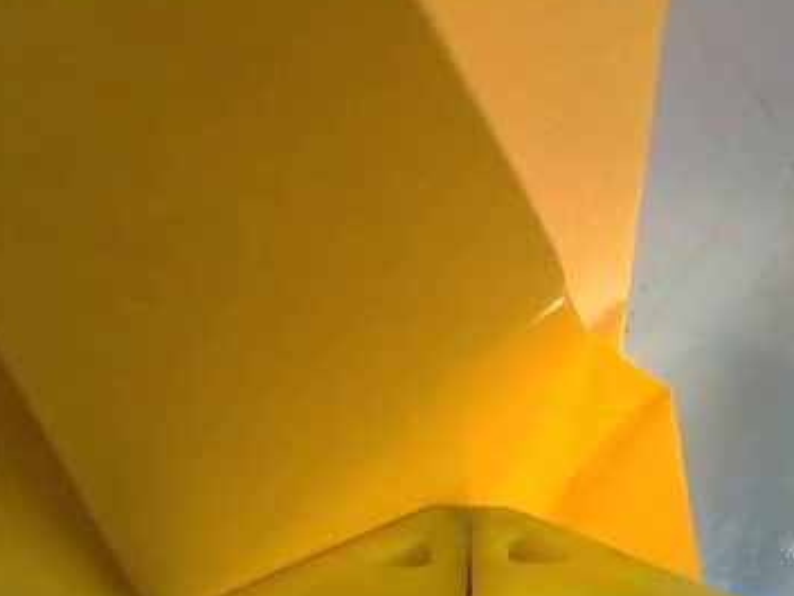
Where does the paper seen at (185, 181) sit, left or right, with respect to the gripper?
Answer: I'd say left.
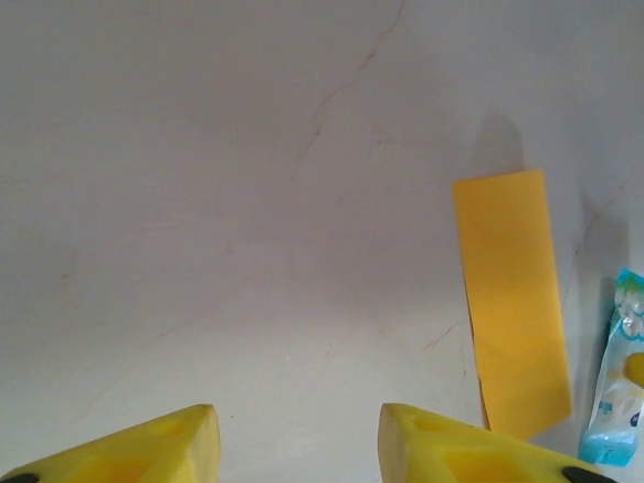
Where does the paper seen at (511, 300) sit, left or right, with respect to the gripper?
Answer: I'd say right.
